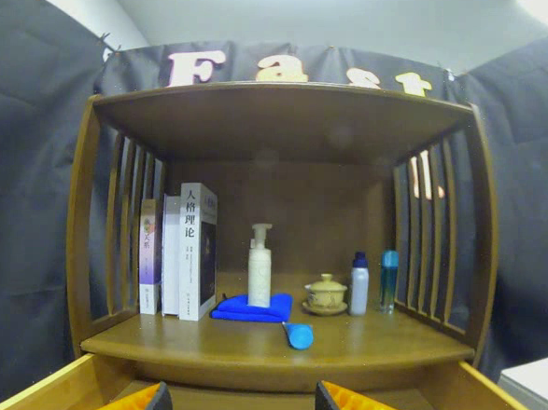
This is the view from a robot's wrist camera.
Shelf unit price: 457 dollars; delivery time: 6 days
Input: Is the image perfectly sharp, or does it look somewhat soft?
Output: Somewhat soft
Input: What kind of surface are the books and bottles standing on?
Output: They are standing on a brown wooden shelf.
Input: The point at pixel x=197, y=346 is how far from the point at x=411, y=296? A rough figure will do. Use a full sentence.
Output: The direct distance between the point at x=411, y=296 and the point at pixel x=197, y=346 works out to 43 centimeters.
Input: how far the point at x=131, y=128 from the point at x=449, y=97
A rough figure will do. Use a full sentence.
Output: The distance of the point at x=131, y=128 from the point at x=449, y=97 is about 149 centimeters.
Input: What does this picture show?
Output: A brown wooden shelf unit holds books, bottles, a folded blue cloth and a small lidded cup, with decorative letters along its top and dark fabric behind it.
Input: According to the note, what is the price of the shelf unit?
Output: 457 dollars
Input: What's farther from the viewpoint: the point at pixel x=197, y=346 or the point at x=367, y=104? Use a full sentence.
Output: For the point at pixel x=197, y=346 versus the point at x=367, y=104, the deeper object is the point at x=367, y=104.
